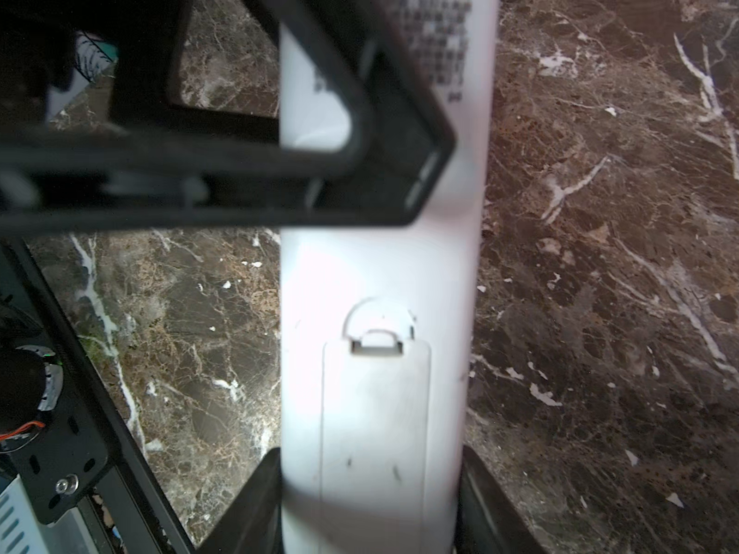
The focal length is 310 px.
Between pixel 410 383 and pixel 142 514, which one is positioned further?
pixel 142 514

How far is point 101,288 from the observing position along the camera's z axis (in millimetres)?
290

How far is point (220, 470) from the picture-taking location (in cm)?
22.9

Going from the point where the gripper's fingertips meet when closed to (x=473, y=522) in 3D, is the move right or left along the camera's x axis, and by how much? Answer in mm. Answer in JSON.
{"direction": "right", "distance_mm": 27}

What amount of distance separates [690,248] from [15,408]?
50.8 centimetres

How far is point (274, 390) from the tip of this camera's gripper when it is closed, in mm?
166

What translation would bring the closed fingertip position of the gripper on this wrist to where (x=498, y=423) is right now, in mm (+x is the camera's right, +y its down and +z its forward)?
(90, 40, 117)

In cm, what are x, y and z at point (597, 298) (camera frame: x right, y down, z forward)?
(16.2, 1.5, 22.1)

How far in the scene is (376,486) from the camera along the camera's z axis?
0.07m

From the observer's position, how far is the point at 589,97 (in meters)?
0.26

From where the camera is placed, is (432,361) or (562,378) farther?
(562,378)

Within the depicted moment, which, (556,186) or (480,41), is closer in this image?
(480,41)

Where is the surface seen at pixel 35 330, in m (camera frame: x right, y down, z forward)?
(-0.303, 0.045, 0.277)

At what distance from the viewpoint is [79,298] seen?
0.954 feet

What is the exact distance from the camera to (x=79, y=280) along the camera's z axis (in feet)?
0.97

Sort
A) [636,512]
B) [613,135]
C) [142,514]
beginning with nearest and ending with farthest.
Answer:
[636,512], [142,514], [613,135]

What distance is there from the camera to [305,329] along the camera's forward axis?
2.76 inches

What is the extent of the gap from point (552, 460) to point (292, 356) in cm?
20.9

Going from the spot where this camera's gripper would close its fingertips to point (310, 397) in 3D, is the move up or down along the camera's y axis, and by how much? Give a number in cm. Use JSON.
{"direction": "up", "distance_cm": 2.7}

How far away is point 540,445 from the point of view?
7.96 inches

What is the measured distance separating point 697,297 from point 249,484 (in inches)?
11.37

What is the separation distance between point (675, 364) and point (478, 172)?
0.23 meters

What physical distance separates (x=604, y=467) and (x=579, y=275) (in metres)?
0.12

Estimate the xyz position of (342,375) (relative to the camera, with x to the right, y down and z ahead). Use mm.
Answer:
(-6, 21, 70)

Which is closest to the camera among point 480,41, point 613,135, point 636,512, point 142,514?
point 480,41

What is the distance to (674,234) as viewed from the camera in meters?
0.23

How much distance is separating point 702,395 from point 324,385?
259mm
